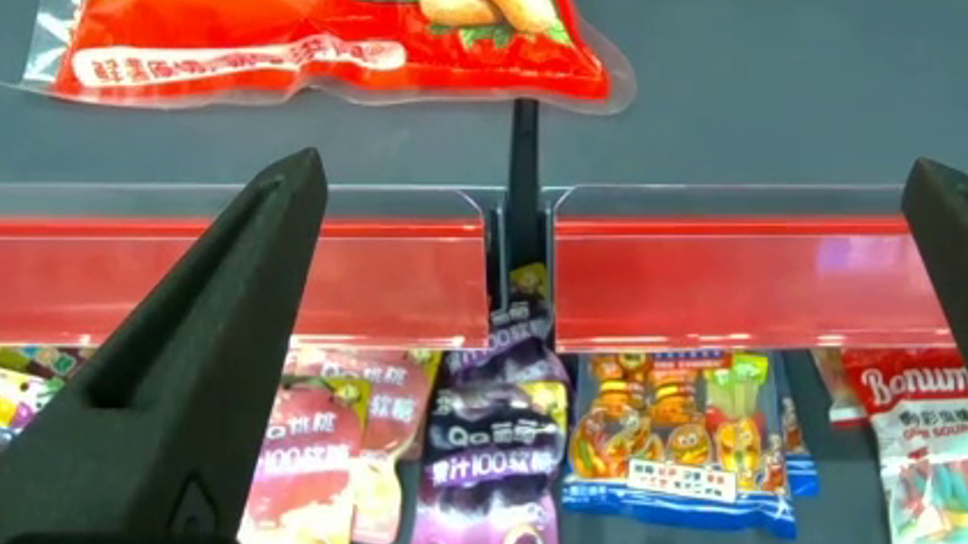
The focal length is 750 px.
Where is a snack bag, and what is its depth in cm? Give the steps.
Pixel: (674, 439)
Edge pixels: (574, 425), (785, 446)
Size in the image = sqrt((785 - 574)^2 + (446 - 425)^2) = 212 px
True size ≈ 15.8 cm
Distance = focal length * true size / size in the image = 750 * 15.8 / 212 = 55.9 cm
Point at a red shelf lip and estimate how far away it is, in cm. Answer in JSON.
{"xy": [782, 282], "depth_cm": 21.5}
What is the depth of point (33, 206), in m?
0.217
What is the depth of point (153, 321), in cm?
8.7
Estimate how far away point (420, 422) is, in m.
0.576
